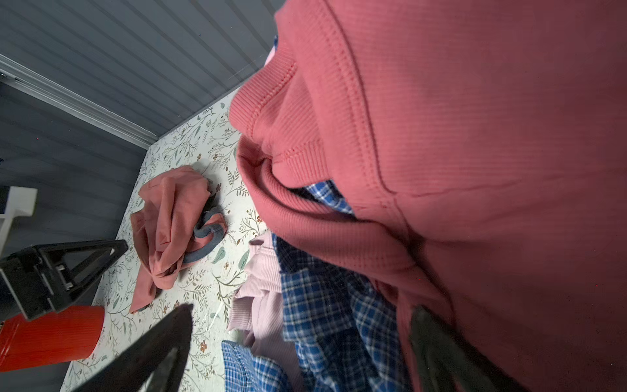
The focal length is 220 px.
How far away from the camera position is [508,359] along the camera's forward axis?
0.073 meters

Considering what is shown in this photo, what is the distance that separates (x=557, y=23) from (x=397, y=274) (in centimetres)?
8.9

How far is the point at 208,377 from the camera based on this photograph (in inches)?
11.04

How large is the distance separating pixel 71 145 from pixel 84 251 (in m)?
0.577

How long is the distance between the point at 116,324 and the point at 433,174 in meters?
0.670

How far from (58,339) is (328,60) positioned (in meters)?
0.706

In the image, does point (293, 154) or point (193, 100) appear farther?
point (193, 100)

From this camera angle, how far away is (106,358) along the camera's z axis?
1.499ft

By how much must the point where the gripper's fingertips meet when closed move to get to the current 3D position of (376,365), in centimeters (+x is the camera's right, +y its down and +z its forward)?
(3.6, 2.8, 1.2)

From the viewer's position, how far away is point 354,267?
4.01 inches

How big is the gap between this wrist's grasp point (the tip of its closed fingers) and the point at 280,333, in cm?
9.2

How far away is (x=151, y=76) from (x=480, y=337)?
737 millimetres

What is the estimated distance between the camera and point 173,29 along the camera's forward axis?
44.7cm

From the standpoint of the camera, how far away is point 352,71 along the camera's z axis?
7.6cm

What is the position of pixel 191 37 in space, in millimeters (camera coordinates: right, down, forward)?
(-233, -302, 460)

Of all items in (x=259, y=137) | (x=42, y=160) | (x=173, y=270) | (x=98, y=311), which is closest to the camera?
(x=259, y=137)

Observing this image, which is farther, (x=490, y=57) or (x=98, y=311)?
(x=98, y=311)

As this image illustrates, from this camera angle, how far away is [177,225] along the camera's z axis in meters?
0.356

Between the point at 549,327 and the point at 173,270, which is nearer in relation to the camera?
the point at 549,327

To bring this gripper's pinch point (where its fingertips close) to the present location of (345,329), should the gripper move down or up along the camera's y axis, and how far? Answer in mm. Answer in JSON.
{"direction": "down", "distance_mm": 24}

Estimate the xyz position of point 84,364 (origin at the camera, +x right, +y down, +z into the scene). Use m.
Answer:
(-0.511, 0.377, 0.513)

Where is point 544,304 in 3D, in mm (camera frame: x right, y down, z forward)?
(69, 30, 63)

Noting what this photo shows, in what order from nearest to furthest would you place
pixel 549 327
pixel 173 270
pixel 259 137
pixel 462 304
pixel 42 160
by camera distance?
pixel 549 327 < pixel 462 304 < pixel 259 137 < pixel 173 270 < pixel 42 160

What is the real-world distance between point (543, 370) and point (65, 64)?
2.926 feet

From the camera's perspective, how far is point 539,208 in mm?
59

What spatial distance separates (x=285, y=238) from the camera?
0.124 metres

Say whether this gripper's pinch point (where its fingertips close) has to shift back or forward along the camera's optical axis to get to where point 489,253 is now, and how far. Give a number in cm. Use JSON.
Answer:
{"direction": "back", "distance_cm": 2.1}
